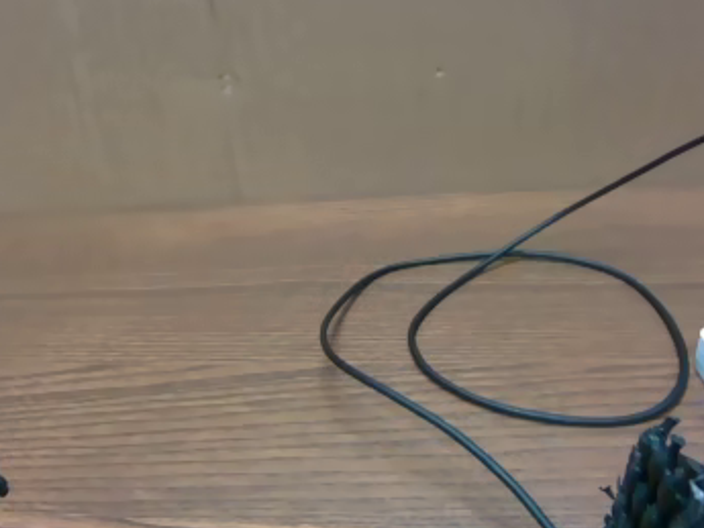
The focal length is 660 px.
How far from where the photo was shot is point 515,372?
0.40 metres

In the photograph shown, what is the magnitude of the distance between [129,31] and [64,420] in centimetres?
36.1

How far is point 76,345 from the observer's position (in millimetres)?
449

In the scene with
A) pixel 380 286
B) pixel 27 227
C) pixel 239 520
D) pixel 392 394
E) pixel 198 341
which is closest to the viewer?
pixel 239 520

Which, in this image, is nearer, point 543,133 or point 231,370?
point 231,370

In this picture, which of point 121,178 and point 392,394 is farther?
point 121,178

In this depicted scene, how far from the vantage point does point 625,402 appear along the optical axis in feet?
1.21

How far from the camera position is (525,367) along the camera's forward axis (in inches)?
15.74

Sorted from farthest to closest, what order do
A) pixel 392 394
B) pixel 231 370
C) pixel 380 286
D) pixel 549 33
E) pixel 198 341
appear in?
pixel 549 33, pixel 380 286, pixel 198 341, pixel 231 370, pixel 392 394

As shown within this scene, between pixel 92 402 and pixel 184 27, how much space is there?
0.34 m

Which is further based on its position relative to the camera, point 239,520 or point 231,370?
point 231,370

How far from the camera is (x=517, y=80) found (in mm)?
577

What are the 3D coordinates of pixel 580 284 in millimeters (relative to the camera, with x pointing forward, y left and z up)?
(474, -158, -13)

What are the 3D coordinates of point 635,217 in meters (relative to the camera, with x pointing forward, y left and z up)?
(0.557, -0.231, 0.039)

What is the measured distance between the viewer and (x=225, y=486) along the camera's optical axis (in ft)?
1.09

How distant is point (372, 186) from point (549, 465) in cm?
35.0

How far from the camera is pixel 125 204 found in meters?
0.65

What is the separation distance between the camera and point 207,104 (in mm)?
603

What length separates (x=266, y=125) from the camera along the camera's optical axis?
60.9 cm

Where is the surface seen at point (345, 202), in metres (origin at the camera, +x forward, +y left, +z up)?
(0.627, 0.007, 0.058)

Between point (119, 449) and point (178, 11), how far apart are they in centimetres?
38.6

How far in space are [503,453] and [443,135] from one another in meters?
0.34

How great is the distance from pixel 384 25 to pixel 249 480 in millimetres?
395
